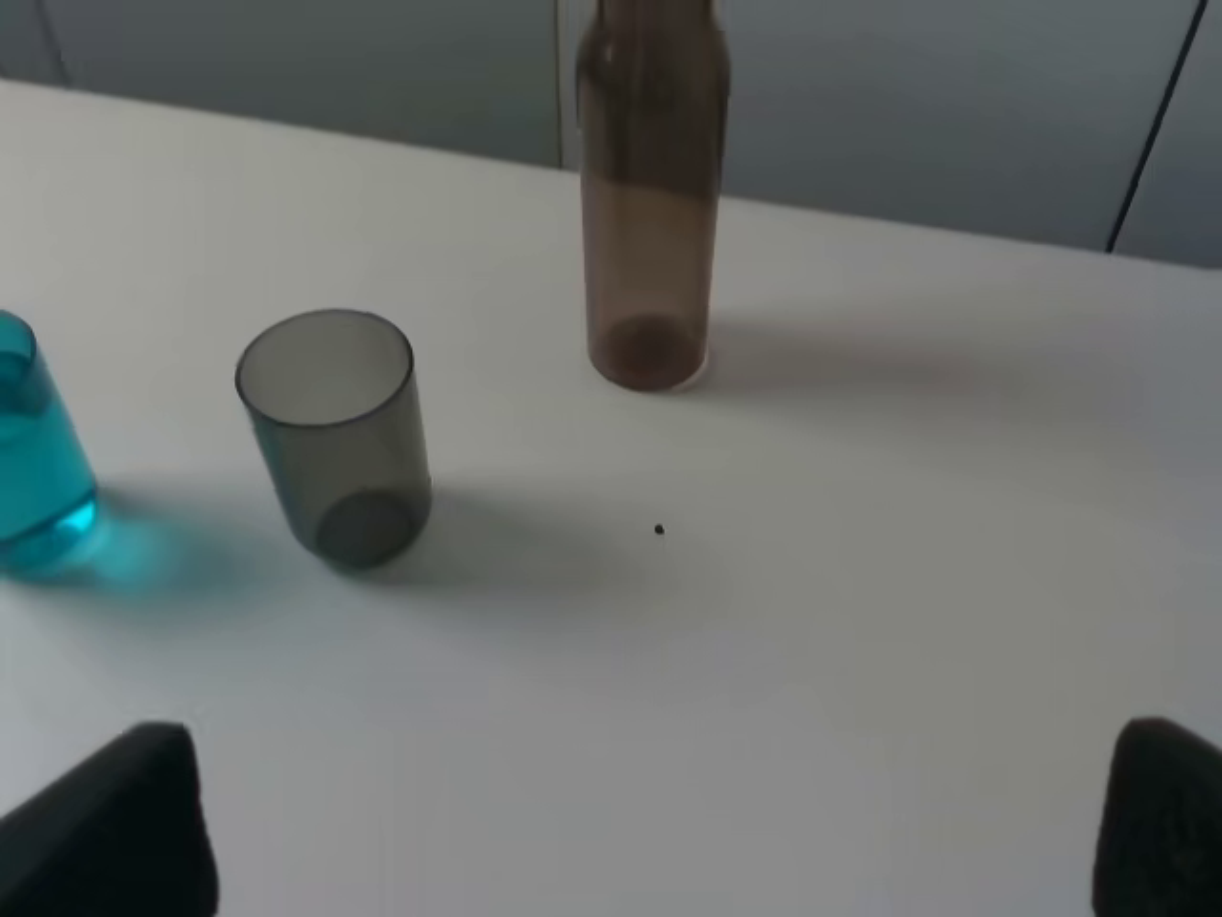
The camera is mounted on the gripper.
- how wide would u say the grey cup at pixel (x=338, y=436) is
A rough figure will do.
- 2 in
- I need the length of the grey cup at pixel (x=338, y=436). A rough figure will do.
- 4 in
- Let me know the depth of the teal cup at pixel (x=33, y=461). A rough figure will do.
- 17 in
